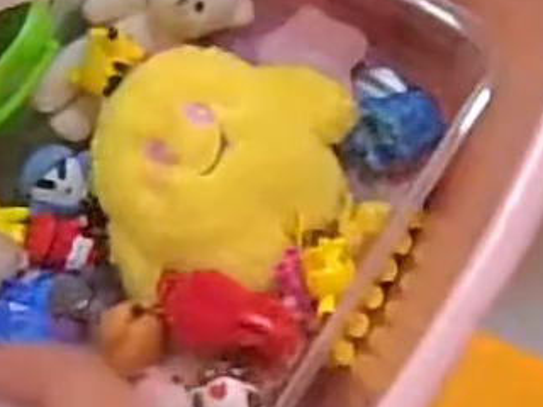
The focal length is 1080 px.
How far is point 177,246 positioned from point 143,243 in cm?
1.4

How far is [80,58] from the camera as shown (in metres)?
0.46

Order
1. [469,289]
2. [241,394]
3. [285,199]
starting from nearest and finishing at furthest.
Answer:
[469,289] < [241,394] < [285,199]

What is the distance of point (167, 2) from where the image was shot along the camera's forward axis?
0.46m

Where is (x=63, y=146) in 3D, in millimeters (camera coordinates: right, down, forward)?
(-91, -25, 468)

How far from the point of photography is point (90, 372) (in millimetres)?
277

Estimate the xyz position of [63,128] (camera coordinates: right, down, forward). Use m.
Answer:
(-0.092, -0.033, 0.470)

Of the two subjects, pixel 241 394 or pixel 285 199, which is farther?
pixel 285 199

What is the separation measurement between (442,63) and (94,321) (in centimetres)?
18.4

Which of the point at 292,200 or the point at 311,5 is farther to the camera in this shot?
the point at 311,5

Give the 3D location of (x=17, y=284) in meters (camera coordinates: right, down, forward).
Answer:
(-0.103, 0.033, 0.434)

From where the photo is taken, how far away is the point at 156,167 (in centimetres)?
43.2

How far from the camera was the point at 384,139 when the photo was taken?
0.47m

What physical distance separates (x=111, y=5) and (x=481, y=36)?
15.6 centimetres

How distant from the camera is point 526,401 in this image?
49.5 cm

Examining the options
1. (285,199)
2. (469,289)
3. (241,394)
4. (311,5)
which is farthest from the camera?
(311,5)

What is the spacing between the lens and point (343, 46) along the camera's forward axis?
1.632ft

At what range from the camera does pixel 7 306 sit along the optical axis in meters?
0.42

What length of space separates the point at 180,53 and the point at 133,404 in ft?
0.68

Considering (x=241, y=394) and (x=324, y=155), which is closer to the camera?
(x=241, y=394)

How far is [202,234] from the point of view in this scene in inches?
17.09

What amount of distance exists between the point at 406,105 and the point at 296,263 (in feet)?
0.29

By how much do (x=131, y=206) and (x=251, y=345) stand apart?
77 mm
